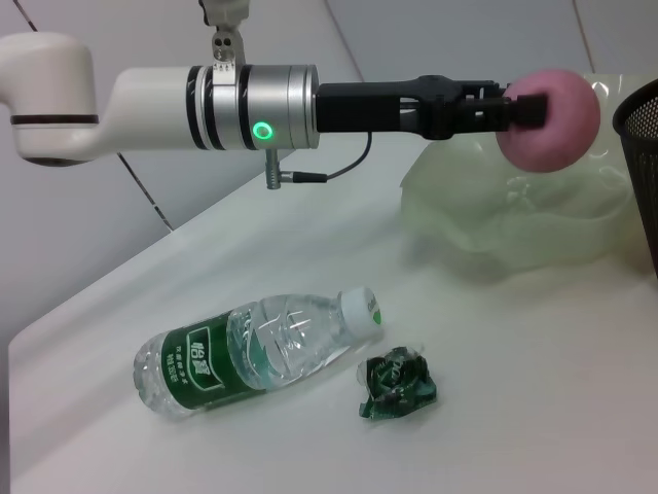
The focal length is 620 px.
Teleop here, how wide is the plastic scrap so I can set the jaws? 1.5 inches.
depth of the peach 14.7 inches.
